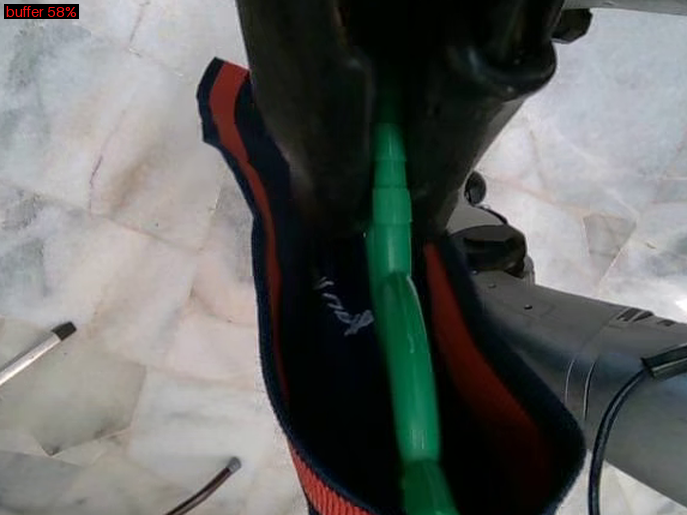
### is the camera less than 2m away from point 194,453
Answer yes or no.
yes

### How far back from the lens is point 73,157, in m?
0.742m

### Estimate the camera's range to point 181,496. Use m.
1.049m

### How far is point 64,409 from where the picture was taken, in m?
0.934m

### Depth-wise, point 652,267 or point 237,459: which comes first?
point 652,267

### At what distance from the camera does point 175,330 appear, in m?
0.872m

